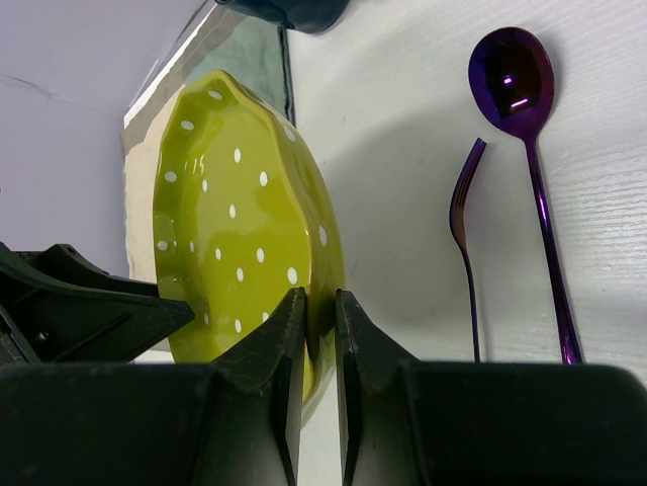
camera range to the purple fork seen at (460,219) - 23 cm
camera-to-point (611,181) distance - 18 cm
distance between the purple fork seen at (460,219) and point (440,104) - 7 cm
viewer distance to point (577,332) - 19 cm
